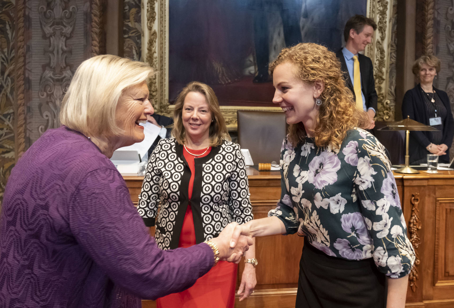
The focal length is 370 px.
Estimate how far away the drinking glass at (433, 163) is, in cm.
296.5
